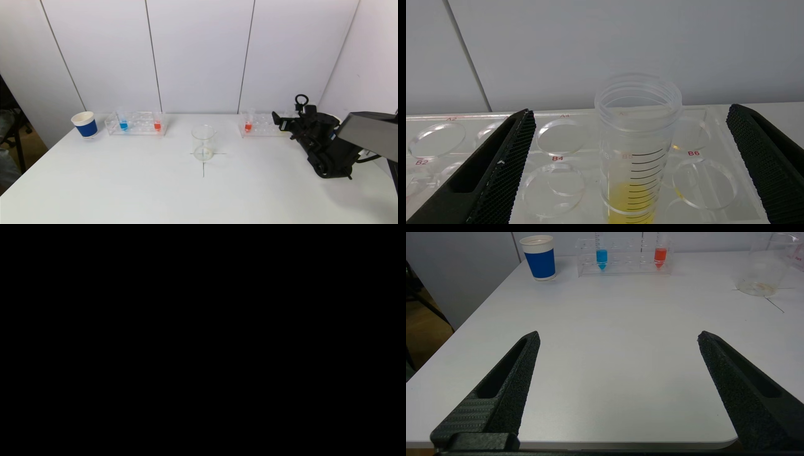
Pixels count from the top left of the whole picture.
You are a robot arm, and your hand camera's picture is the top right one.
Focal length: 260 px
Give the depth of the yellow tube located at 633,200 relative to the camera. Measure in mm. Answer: 106 mm
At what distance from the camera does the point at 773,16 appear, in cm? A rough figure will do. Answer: 25 cm
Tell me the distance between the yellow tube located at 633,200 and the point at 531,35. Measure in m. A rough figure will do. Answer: 0.20 m
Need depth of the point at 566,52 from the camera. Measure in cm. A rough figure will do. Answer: 26 cm
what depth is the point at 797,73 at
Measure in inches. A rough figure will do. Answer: 11 in
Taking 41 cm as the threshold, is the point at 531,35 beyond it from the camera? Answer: nope
